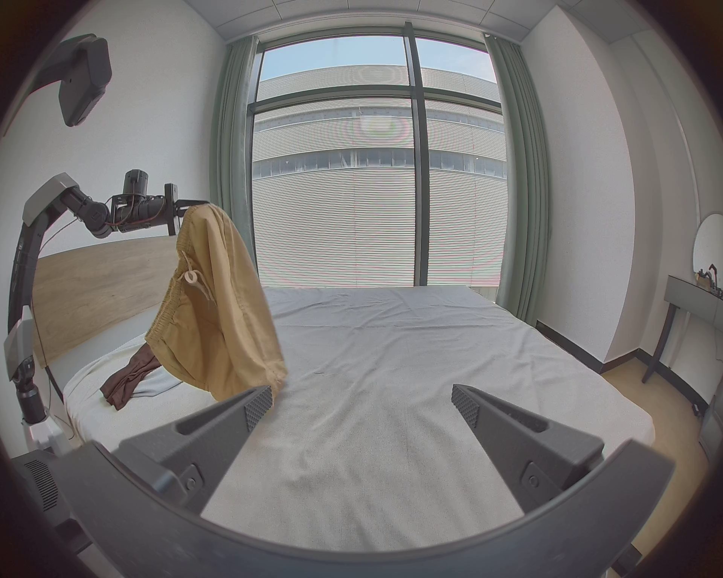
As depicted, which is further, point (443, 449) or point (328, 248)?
point (328, 248)

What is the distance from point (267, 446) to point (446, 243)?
156.4 cm

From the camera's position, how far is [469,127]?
1.190 metres

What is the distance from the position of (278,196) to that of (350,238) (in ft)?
2.311

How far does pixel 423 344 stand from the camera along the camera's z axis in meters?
0.675

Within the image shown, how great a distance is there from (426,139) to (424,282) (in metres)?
1.107

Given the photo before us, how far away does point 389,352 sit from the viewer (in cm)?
63.3

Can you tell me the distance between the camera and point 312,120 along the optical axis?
1295 mm

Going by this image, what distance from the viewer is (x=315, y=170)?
140.6 cm

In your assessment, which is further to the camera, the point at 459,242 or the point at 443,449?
the point at 459,242

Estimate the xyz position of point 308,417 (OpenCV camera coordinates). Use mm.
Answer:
(-119, 293, 386)

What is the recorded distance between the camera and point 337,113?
1279mm

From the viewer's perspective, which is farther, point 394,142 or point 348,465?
point 394,142

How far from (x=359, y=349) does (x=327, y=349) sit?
4.44 inches

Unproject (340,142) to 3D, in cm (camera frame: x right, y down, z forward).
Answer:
(-16.4, -119.0, 134.6)

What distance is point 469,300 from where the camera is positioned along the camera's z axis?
1105 mm

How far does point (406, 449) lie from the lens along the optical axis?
11.86 inches

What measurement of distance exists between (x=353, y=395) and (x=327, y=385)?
79 mm

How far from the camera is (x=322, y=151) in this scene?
1.367 metres

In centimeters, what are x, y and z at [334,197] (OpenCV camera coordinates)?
(-20.9, -72.7, 145.9)

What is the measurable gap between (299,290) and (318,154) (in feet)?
3.628
